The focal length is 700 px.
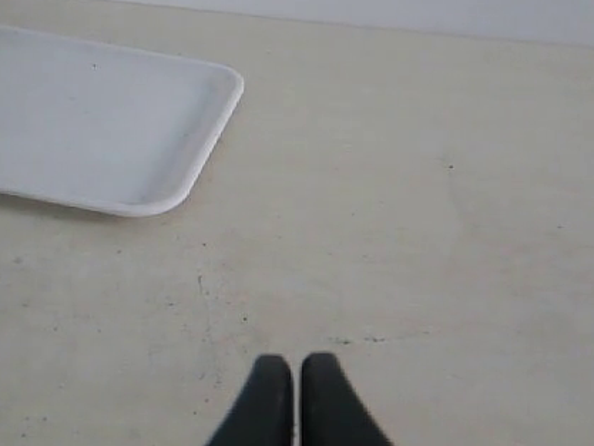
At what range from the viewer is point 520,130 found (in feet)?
1.751

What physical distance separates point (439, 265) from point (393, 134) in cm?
14.2

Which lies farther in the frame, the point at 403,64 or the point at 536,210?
the point at 403,64

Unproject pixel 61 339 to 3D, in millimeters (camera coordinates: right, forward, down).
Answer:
(-108, 327, 54)

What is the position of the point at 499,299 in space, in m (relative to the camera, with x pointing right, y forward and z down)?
(0.109, 0.380, 0.042)

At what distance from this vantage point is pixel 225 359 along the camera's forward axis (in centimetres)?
32.8

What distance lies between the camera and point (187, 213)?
412 mm

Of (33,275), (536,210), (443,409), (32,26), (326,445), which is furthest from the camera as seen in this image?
(32,26)

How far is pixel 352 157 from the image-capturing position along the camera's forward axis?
1.567ft

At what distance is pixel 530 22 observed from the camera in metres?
0.644

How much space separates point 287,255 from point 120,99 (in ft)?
0.654

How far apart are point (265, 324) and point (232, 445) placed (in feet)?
0.860

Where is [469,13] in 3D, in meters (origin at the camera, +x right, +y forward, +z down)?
(0.158, 0.640, -0.192)

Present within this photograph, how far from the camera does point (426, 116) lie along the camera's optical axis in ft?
1.761

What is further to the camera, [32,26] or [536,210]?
[32,26]

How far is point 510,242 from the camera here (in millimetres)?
421

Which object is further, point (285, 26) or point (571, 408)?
point (285, 26)

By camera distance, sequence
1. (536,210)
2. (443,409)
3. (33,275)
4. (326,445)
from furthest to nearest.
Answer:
(536,210) > (33,275) > (443,409) > (326,445)

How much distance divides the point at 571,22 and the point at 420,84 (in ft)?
0.579

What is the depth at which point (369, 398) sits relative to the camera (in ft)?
1.043

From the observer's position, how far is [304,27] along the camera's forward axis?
0.647 metres

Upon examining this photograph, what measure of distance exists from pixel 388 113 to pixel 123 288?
265mm

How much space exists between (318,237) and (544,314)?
13.0 cm
